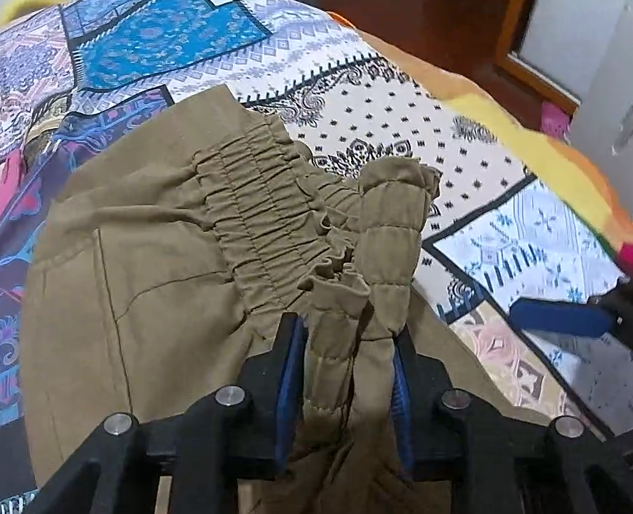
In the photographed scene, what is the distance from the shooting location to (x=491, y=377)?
0.163 metres

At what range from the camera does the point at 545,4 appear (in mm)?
894

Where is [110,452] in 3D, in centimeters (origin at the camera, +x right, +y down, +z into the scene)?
(-4.1, 3.8, 5.8)

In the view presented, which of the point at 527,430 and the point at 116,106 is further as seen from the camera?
the point at 116,106

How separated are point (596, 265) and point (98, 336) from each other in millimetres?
314

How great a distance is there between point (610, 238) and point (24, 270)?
460 mm

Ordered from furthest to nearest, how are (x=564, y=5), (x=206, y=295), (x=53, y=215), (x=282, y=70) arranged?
(x=564, y=5)
(x=282, y=70)
(x=53, y=215)
(x=206, y=295)

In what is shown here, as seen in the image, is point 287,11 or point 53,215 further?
point 287,11

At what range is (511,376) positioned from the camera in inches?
6.41

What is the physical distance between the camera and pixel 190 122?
276 mm

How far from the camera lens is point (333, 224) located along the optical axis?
6.78 inches

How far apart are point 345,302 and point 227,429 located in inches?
1.85

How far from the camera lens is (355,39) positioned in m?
0.378

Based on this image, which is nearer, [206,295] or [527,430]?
[527,430]

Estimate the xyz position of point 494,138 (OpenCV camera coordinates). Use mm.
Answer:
(152, -101, 286)

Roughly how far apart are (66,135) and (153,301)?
0.797 feet

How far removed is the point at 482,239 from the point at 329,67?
0.238m

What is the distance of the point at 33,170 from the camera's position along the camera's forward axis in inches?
9.94

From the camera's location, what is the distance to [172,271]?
16.1 centimetres

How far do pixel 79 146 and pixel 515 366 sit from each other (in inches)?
14.47

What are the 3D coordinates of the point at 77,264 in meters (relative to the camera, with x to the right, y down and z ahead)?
(-0.123, 0.006, 0.165)

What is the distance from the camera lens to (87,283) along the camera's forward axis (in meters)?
0.158

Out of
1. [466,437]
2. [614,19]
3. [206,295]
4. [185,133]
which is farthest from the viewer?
[614,19]
